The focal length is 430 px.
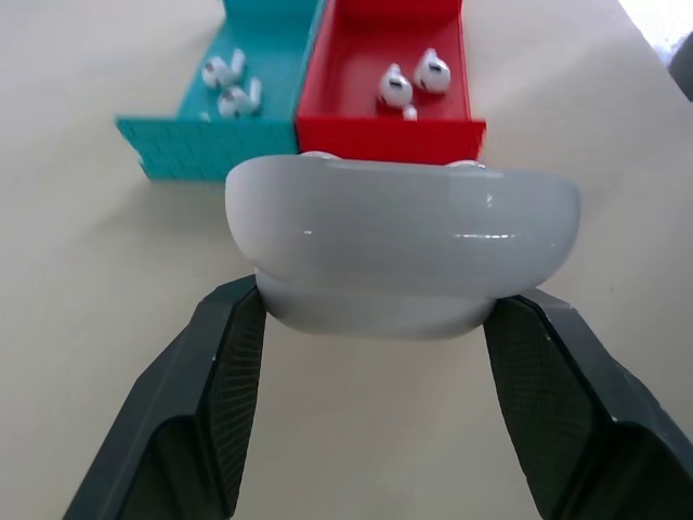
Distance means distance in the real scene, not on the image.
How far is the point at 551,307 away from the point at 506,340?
1.2 cm

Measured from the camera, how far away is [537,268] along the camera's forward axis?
7.3 centimetres

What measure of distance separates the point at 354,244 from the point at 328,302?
0.018 meters

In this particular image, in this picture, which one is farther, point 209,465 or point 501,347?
point 501,347

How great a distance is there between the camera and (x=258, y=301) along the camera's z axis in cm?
8.8

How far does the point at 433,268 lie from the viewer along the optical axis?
7.3 cm

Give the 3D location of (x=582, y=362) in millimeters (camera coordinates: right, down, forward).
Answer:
(37, 16, 65)

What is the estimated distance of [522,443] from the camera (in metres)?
0.076

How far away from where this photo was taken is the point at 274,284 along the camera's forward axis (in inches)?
3.33

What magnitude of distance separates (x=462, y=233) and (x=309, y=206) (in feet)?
0.086

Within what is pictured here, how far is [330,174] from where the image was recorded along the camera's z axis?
71 millimetres

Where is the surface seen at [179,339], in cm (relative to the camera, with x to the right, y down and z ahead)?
(-2.7, 1.3, 7.0)

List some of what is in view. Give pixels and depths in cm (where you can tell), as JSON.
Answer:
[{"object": "teal tray", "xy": [234, 119]}, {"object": "red tray", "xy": [363, 98]}, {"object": "white case", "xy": [401, 255], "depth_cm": 7.2}]

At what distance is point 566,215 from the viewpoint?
0.238ft

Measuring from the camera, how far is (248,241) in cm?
7.3
